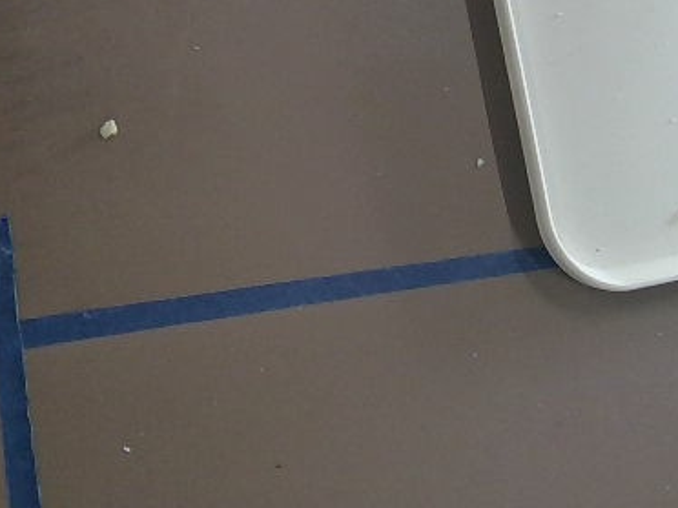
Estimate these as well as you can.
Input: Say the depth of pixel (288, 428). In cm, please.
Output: 30.9 cm
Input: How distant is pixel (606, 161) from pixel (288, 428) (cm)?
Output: 17.7 cm
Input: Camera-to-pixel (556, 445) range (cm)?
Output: 34.5 cm
